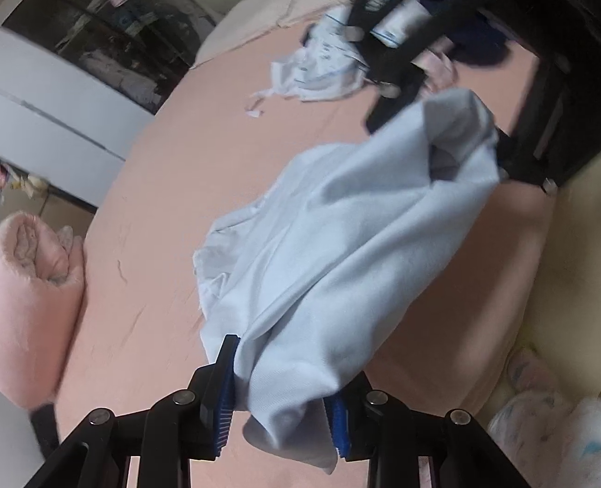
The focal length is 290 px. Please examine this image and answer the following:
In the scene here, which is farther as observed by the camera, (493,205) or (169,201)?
(169,201)

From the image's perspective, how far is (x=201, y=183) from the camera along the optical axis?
45.4cm

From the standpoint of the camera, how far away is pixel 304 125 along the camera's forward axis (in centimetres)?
34.7

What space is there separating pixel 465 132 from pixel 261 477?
27.1cm

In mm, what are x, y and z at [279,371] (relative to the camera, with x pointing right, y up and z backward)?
(-7, -42, -88)

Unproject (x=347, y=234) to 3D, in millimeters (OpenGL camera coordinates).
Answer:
(15, 3, -89)

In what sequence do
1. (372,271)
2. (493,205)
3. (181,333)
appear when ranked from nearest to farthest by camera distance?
(372,271) < (493,205) < (181,333)

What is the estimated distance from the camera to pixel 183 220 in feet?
1.442

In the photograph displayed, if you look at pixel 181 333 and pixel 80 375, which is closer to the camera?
pixel 181 333

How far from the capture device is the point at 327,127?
0.317 metres

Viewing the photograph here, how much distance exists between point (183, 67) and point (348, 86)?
2039mm

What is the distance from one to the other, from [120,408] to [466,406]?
49.7 centimetres

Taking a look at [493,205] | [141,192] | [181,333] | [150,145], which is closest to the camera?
[493,205]

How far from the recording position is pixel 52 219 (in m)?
1.455

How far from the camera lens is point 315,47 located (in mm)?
363

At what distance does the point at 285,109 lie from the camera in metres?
0.392

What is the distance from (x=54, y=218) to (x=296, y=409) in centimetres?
223.0

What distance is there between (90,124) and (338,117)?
1.909m

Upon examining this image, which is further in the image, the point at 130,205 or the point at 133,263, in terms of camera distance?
the point at 130,205

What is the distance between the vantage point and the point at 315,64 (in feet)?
1.152

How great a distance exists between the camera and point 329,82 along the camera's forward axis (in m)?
0.313

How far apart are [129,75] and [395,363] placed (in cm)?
220.4

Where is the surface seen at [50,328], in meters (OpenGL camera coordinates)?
(-0.743, -0.236, -0.583)
